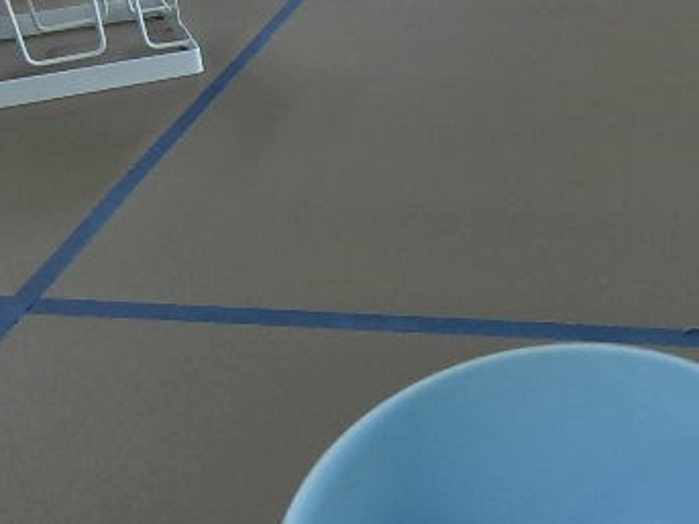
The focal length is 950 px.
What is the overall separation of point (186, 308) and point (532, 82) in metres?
0.255

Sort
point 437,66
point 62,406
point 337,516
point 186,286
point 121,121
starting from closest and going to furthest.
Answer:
point 337,516 < point 62,406 < point 186,286 < point 121,121 < point 437,66

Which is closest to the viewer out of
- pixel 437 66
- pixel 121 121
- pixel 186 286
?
pixel 186 286

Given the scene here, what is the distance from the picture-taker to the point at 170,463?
0.275 metres

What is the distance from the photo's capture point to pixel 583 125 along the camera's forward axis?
17.98 inches

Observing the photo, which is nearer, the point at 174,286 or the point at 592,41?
the point at 174,286

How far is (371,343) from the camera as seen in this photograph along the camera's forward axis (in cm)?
31.7

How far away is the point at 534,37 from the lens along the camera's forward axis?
0.573 meters

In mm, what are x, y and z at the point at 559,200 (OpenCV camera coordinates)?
(88, -26, 392)

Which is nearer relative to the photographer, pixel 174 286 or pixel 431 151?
pixel 174 286

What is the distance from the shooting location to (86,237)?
0.396m

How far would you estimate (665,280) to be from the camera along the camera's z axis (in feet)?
1.097

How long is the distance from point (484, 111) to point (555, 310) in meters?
0.183

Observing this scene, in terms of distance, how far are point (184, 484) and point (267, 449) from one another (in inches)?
0.98

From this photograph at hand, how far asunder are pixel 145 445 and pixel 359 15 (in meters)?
0.420

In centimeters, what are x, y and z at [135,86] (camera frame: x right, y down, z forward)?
(-11.9, -9.8, 54.6)

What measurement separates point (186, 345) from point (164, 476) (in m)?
0.062

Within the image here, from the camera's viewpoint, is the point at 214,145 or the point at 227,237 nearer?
the point at 227,237

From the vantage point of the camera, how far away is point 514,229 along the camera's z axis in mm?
374

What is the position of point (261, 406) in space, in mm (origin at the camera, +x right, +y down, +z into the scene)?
(-27, 44, 294)

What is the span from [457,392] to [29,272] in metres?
0.238

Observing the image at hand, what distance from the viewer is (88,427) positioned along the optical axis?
11.53 inches

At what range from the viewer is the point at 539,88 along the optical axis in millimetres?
503
